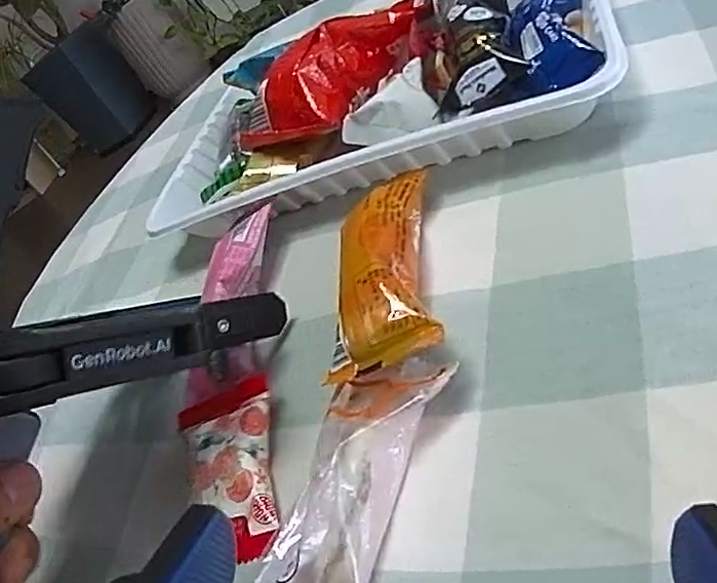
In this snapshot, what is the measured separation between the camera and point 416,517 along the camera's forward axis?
17.9 centimetres

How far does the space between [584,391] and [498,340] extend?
1.54 inches

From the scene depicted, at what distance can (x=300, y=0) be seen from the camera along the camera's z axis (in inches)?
79.97

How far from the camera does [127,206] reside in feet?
1.615

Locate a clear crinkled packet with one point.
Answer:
(335, 534)

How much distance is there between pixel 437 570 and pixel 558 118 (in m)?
0.190

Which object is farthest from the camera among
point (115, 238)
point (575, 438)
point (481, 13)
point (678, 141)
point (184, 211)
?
point (115, 238)

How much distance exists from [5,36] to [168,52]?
939mm

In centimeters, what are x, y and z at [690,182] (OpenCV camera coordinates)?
(12.4, -4.4, 21.2)

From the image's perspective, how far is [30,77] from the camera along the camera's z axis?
2.285m

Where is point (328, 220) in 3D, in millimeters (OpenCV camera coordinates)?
(-15, -35, 312)

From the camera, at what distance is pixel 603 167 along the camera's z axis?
9.45 inches

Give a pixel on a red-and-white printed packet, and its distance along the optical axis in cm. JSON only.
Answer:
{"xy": [233, 462], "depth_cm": 21.7}

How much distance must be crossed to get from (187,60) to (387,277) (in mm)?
2301

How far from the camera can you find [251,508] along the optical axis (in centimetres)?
20.5

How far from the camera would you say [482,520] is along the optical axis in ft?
0.550

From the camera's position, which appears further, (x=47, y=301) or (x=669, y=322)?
(x=47, y=301)

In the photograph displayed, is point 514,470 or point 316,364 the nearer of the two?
point 514,470

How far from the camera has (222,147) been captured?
0.417m
